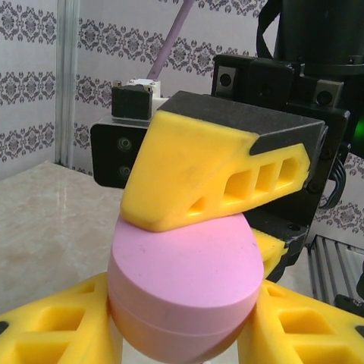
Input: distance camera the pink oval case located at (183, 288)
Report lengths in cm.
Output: I'd say 6.4 cm.
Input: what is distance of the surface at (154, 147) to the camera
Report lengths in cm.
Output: The camera is 8.7 cm from the surface at (154, 147).
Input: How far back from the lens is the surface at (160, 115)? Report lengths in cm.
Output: Close to 9.1 cm.
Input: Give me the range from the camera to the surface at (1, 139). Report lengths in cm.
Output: Around 67.0 cm.
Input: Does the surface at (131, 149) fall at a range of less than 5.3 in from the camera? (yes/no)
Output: No.
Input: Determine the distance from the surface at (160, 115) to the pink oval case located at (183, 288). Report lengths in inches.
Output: My estimate is 2.0 in.
